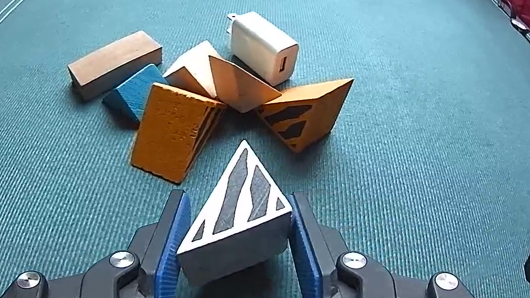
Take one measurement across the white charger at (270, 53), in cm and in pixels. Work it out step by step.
True span: about 5.2 cm
Endpoints: (230, 21), (293, 71)
Span in the image = sqrt((293 - 230)^2 + (71 - 21)^2) = 80 px
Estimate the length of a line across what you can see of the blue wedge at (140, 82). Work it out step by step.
True span: about 3.6 cm
Endpoints: (118, 115), (153, 64)
Span in the image = sqrt((153 - 118)^2 + (115 - 64)^2) = 62 px
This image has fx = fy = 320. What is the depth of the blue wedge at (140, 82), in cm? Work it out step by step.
Distance = focal length * true span / span in the image = 320 * 3.6 / 62 = 18.6 cm
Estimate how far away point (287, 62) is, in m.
0.194
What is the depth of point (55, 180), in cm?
14.4
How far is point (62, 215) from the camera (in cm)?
13.2
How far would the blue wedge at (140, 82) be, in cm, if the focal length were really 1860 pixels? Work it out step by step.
Distance = focal length * true span / span in the image = 1860 * 3.6 / 62 = 108.0 cm
